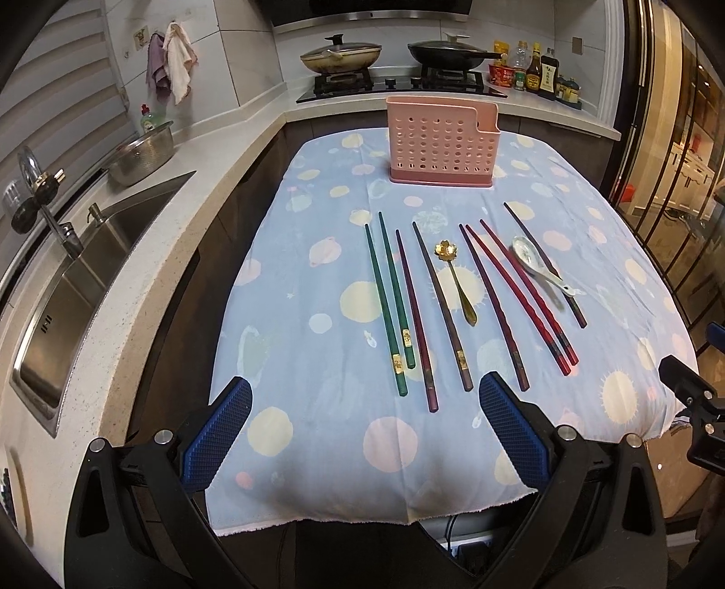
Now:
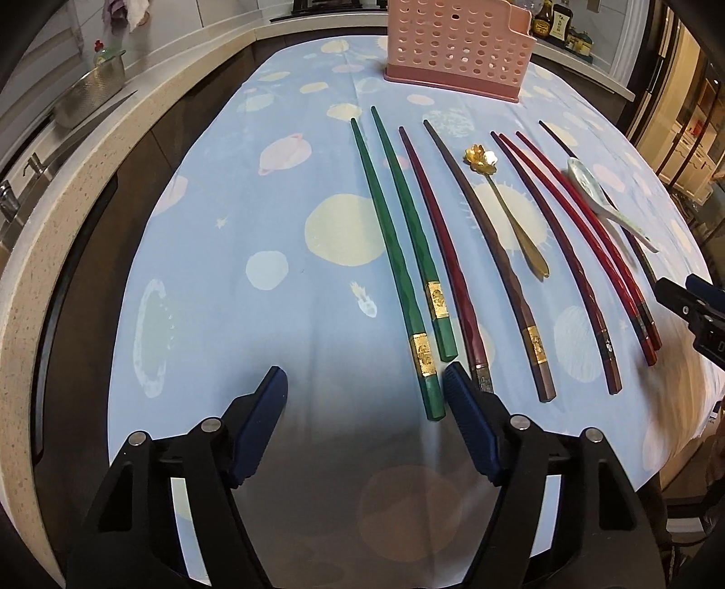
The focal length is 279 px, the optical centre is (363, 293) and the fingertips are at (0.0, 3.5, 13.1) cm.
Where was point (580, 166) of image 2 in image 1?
[524, 241]
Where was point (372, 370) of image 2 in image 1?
[373, 371]
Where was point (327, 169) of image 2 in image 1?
[351, 263]
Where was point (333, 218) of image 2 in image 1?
[354, 296]
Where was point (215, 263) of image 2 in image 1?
[289, 319]
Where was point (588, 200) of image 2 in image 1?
[525, 267]
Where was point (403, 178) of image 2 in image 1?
[394, 269]
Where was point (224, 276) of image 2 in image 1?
[296, 326]
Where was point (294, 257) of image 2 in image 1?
[334, 317]
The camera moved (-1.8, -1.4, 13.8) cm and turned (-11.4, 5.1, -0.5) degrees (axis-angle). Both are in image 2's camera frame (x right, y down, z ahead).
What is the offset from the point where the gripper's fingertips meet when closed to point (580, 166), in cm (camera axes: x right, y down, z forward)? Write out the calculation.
In image 1: (524, 241)
Lens distortion: too large to triangulate
Estimated depth: about 18.3 cm
Right of the camera: about 20.5 cm
Down from the camera: about -12.0 cm
From the fingertips = (right, down, depth) - fingertips = (20.5, -12.0, 18.3) - (0.0, 3.5, 13.1) = (20.5, -15.5, 5.2) cm
Between the fingers? no
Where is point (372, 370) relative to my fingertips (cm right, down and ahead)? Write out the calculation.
In image 1: (373, 371)
Lens distortion: small
Without the rotation = (373, 371) rotated by (11.4, -5.1, 0.5) degrees = (348, 314)
Disparity in y = 314 - 370 = -56 px
Pixels from centre = 314 - 293 = 21 px
Depth = (focal length * move down - pixels from centre * move ahead) / disparity = (279 * (-1.4) - 21 * 13.8) / (-56) = (-390.6 - 289.8) / (-56) = -680.4 / (-56) = 12.2 cm
Right of the camera = (x - centre x) * depth / focal length = (372 - 363) * 12.2 / 279 = 0.4 cm
Down from the camera = (y - centre y) * depth / focal length = (370 - 293) * 12.2 / 279 = 3.4 cm
From the fingertips = (right, down, depth) - fingertips = (0.4, 3.4, 12.2) - (0.0, 3.5, 13.1) = (0.4, -0.1, -0.9) cm
Between the fingers? yes
